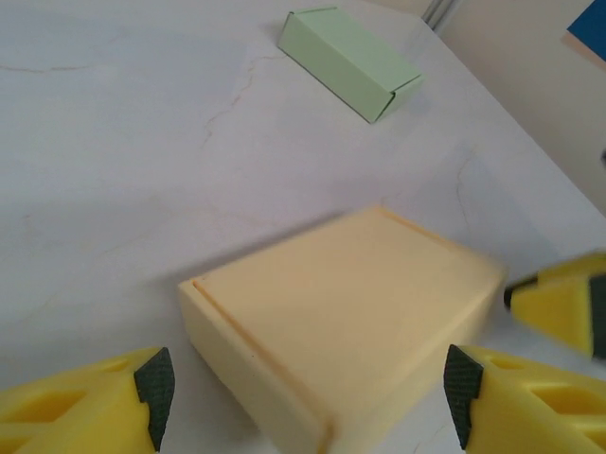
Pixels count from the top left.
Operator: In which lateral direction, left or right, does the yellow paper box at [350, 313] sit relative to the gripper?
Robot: Right.
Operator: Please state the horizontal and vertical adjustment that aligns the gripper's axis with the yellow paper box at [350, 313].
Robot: Right by 1.9 centimeters, down by 3.4 centimeters.
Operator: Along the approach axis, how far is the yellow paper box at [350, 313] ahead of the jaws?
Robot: About 6.3 centimeters.
